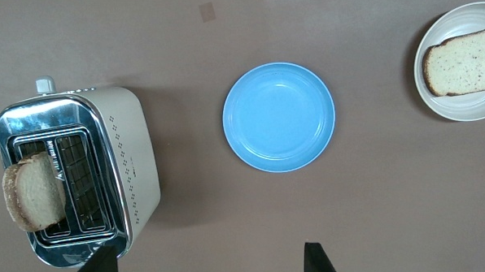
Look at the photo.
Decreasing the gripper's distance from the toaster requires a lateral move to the left.
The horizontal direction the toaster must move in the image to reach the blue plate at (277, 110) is right.
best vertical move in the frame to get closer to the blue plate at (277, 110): up
